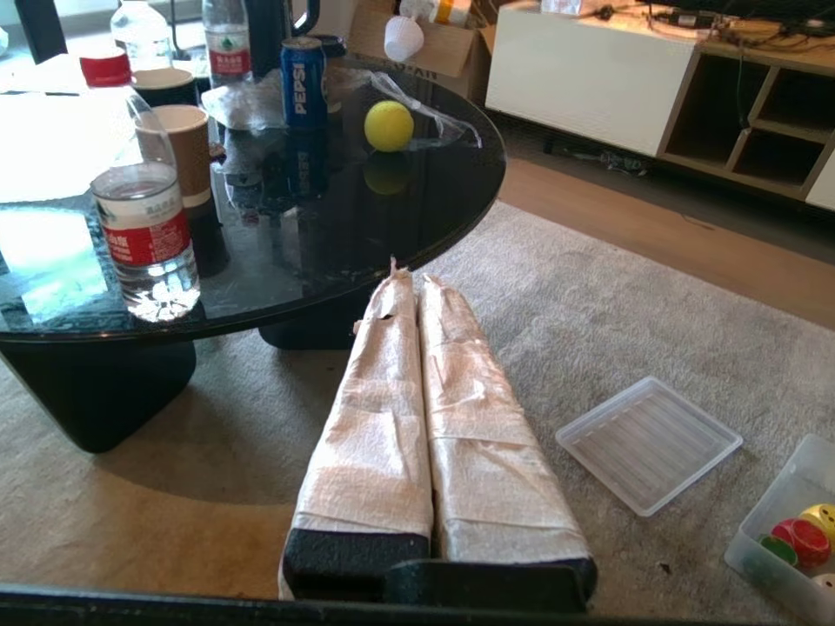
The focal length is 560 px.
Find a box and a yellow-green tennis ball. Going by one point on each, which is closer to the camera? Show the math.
Box: at (825, 476), depth ≈ 88.1 cm
Yellow-green tennis ball: at (389, 123), depth ≈ 74.5 cm
Comparison: 74.5 < 88.1
Closer: yellow-green tennis ball
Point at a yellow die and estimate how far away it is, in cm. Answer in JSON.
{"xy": [833, 520], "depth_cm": 78.6}
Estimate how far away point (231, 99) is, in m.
0.824
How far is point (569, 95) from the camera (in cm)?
170.0
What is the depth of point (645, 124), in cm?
159.2
